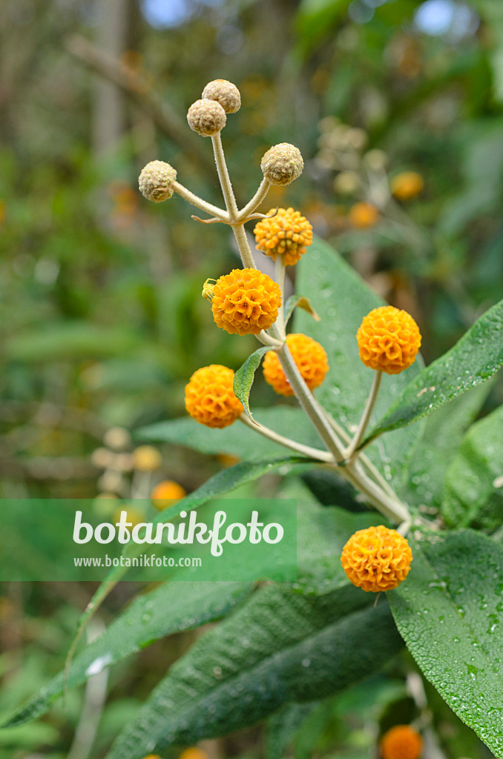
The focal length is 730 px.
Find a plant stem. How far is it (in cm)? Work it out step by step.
Position in the image: (293, 372)
Endpoints: (211, 138), (394, 520)
Span in pixels = √((394 − 211)² + (520 − 138)²) = 424 px
Real span ≈ 11.7 cm
Distance from the camera = focal length × real span ÷ span in pixels = 730 × 11.7 ÷ 424 = 20.1 cm
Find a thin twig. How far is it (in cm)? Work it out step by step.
Position in the image: (288, 442)
Endpoints: (240, 419), (333, 462)
Span in pixels = √((333 − 240)² + (462 − 419)²) = 102 px
Real span ≈ 3.0 cm
Distance from the camera = focal length × real span ÷ span in pixels = 730 × 3.0 ÷ 102 = 21.5 cm
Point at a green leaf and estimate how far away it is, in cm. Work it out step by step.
Position in the image: (262, 666)
Endpoints: (107, 755), (387, 607)
Span in pixels = √((387 − 107)² + (755 − 607)²) = 317 px
Real span ≈ 10.1 cm
Distance from the camera = focal length × real span ÷ span in pixels = 730 × 10.1 ÷ 317 = 23.3 cm
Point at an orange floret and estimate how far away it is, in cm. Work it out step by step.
Position in the image: (245, 302)
Endpoints: (211, 304), (280, 299)
Span in pixels = √((280 − 211)² + (304 − 299)²) = 69 px
Real span ≈ 1.7 cm
Distance from the camera = focal length × real span ÷ span in pixels = 730 × 1.7 ÷ 69 = 18.0 cm
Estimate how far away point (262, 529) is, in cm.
25.0
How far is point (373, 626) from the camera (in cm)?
23.6
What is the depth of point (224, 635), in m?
0.238
